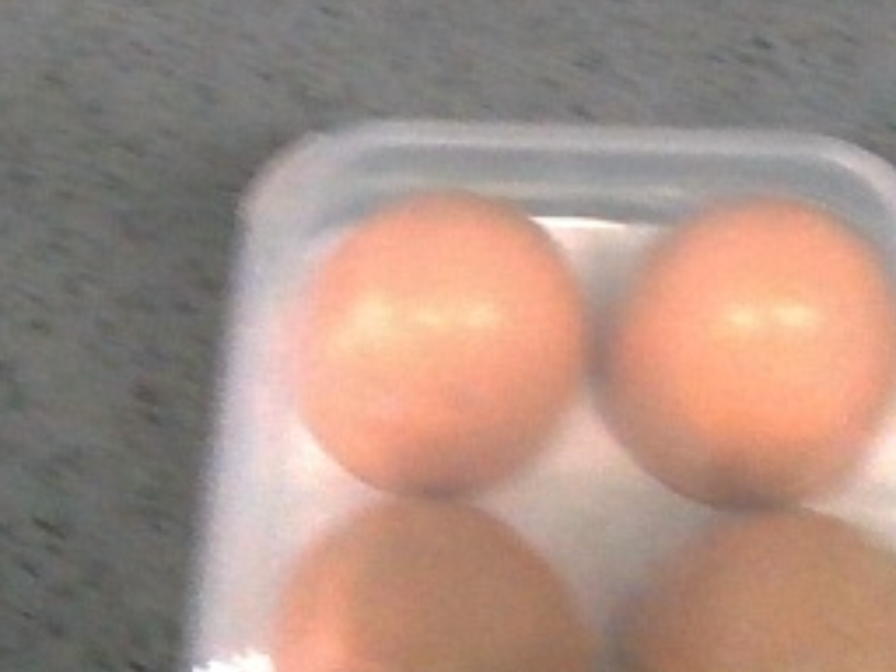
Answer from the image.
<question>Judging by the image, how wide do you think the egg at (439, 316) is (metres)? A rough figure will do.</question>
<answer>0.04 m</answer>
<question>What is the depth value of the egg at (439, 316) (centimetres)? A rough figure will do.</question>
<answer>18 cm</answer>
